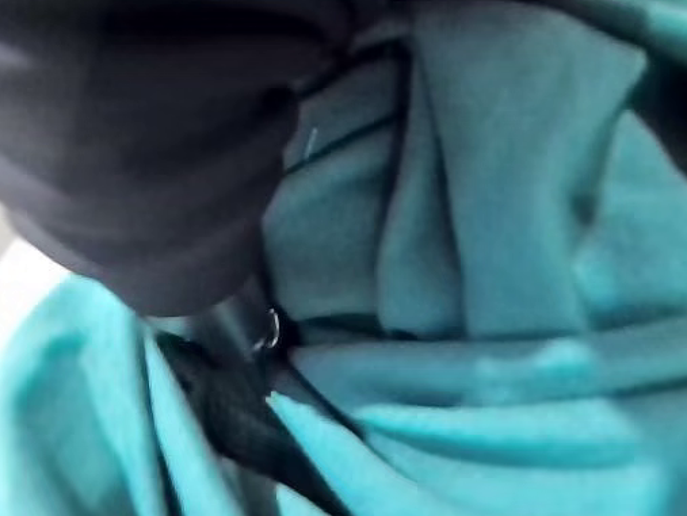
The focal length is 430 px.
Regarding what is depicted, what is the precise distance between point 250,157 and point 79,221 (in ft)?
0.11

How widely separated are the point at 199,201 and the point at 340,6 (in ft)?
0.14

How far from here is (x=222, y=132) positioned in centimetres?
7.8

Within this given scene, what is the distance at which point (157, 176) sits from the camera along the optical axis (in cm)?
7.6

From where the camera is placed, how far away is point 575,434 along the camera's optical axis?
0.298ft

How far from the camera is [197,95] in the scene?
6.7 centimetres

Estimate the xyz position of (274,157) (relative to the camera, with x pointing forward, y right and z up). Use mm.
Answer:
(91, -15, 21)

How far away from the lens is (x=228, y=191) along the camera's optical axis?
0.290ft

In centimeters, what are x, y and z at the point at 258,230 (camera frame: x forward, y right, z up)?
(10.1, -2.0, 0.6)

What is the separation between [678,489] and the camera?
0.282ft

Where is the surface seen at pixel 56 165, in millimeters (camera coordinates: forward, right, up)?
(71, -47, 15)

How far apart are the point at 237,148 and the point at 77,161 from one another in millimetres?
26

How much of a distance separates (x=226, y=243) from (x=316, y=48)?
0.05 m

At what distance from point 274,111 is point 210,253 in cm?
3.5

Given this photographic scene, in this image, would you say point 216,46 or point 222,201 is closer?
point 216,46

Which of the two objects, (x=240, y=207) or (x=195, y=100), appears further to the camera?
(x=240, y=207)

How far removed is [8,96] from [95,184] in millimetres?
18

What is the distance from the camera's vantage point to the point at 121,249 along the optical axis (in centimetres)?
9.2

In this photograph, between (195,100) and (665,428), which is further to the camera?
(665,428)

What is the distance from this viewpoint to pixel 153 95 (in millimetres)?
64

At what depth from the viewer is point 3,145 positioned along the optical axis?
6.8 cm
